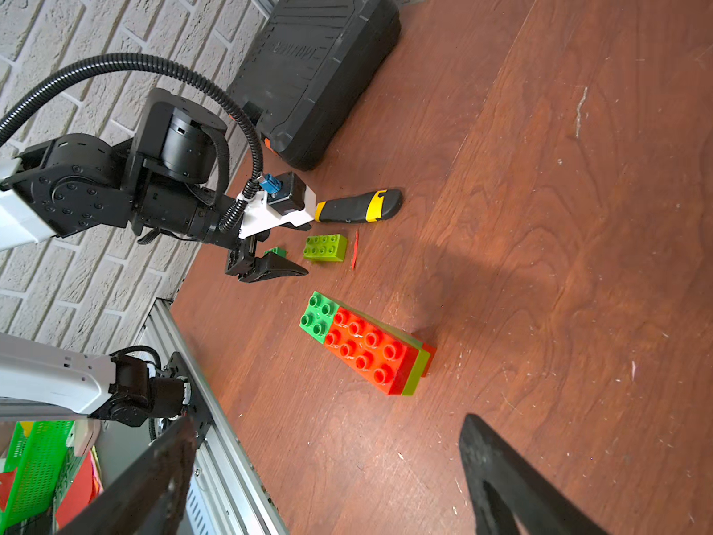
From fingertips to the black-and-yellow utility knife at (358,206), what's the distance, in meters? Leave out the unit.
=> 0.337
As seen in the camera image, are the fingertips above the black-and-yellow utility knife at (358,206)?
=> no
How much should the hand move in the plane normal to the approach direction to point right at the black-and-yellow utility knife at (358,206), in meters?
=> 0.036 to the right; 0.031 down
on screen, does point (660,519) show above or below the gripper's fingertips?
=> below
